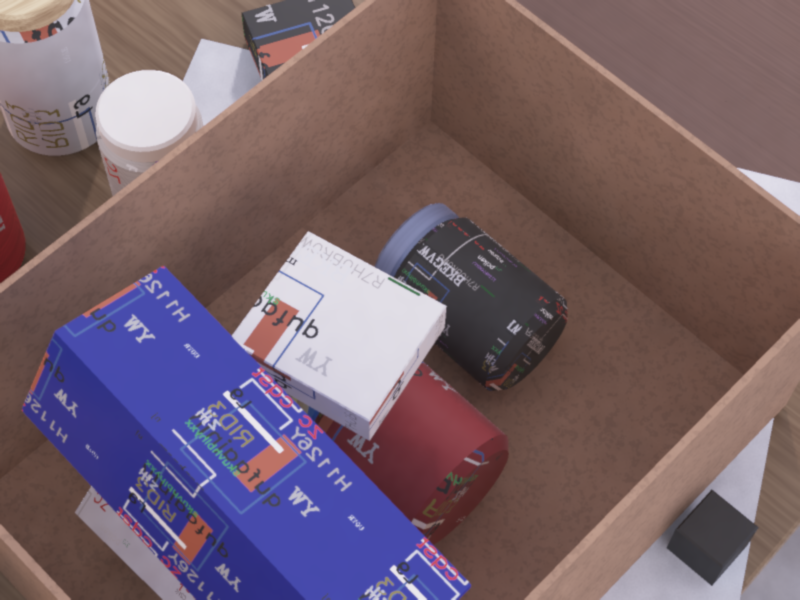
Find which of the jar at pixel (477, 295) and the spot at pixel (181, 496) lies farther from the camera.
A: the spot at pixel (181, 496)
B: the jar at pixel (477, 295)
B: the jar at pixel (477, 295)
I'm checking: the box at pixel (340, 334) further than 20 in from the camera?
A: No
B: Yes
B: Yes
The spot at pixel (673, 351) or the spot at pixel (553, 598), farther from camera?
A: the spot at pixel (673, 351)
B: the spot at pixel (553, 598)
A: the spot at pixel (673, 351)
The spot at pixel (778, 80) and the block at pixel (711, 537): which of them is farther from the lens?
A: the spot at pixel (778, 80)
B: the block at pixel (711, 537)
A: the spot at pixel (778, 80)
Tell me how far it is between the block at pixel (711, 537) and the jar at pixel (477, 295).
A: 4 in
B: 7 in
B: 7 in
